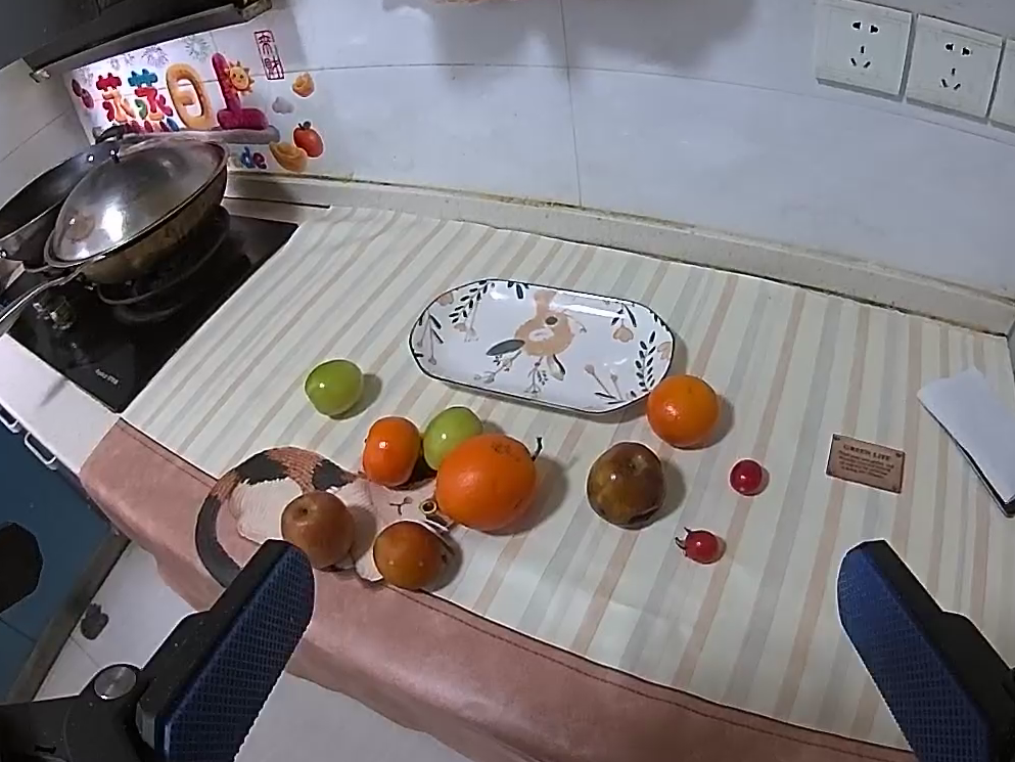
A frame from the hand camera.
Query: An instruction says 'move ___ from the green apple @ (457, 424) to reach the brown apple @ (628, 475)' in the camera's view. Which word would make it wrong, left or right?
Result: left
Query: To centre the striped cloth @ (746, 632) in view, should the wrist camera pan left or right?
Result: right
Query: From the camera's view, which side of the brown apple @ (628, 475) should I push, left or right, to slide it away from the green apple @ (457, 424)?
Result: left
